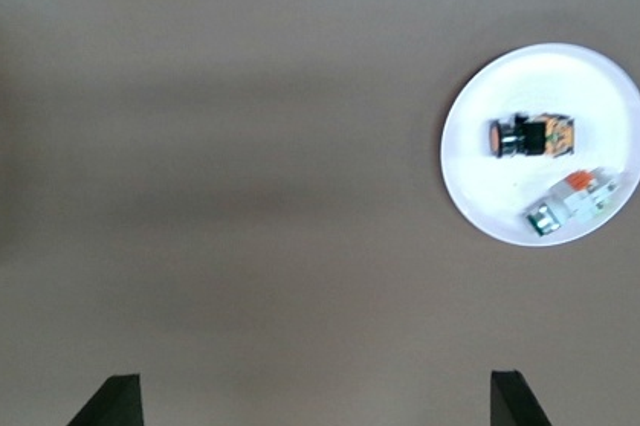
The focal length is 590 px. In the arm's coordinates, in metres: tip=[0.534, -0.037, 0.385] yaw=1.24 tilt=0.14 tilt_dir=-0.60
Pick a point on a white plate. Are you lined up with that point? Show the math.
White plate: pixel (543, 78)
Spot straight below the gripper: (354, 129)
Offset right in the picture ≈ 0.167 m
Offset up in the picture ≈ 0.045 m
Picture right, in the arm's axes = (cos(yaw), sin(yaw)) = (cos(1.24), sin(1.24)) = (0.325, 0.946)
Picture up, in the arm's axes = (-sin(yaw), cos(yaw)) = (-0.946, 0.325)
Move = offset right * picture right + offset up * picture up = 0.167 * (0.325, 0.946) + 0.045 * (-0.946, 0.325) = (0.012, 0.173) m
Target = tip + move = (0.534, -0.037) + (0.012, 0.173) = (0.546, 0.136) m
Distance to move = sqrt(0.012^2 + 0.173^2) = 0.173 m
Lined up (within 0.02 m)? 0.173 >= 0.02, so no
